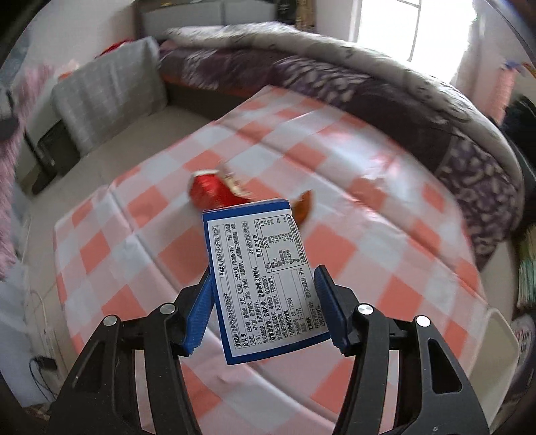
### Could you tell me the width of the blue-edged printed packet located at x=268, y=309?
roughly 5.2 cm

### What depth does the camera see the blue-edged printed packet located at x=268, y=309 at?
roughly 9.6 cm

